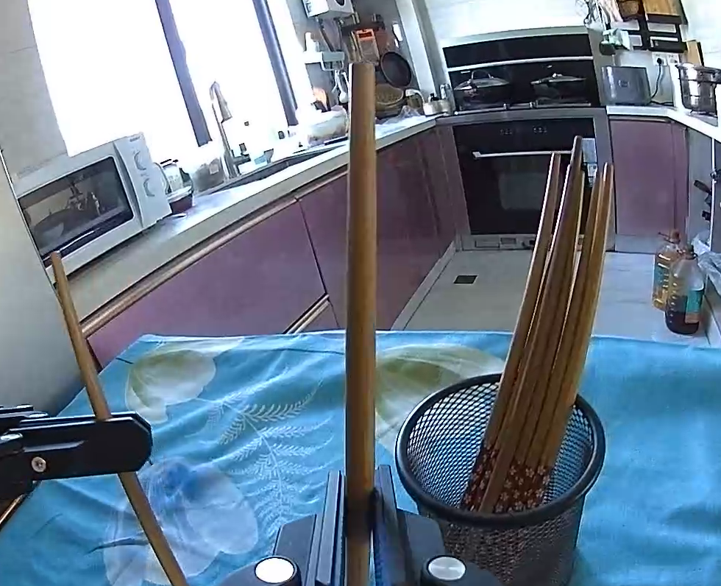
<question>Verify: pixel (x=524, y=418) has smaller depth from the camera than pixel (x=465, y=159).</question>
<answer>Yes.</answer>
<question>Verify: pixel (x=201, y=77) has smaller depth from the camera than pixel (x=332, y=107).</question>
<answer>Yes.</answer>
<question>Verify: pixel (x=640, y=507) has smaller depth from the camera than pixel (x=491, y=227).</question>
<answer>Yes.</answer>
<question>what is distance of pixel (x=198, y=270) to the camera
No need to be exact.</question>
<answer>3 ft.</answer>
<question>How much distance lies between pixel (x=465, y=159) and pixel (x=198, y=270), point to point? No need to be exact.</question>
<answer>6 ft.</answer>
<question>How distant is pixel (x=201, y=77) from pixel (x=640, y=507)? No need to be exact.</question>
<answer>7 ft.</answer>
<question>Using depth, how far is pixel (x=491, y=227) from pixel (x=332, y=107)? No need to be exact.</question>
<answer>4 ft.</answer>
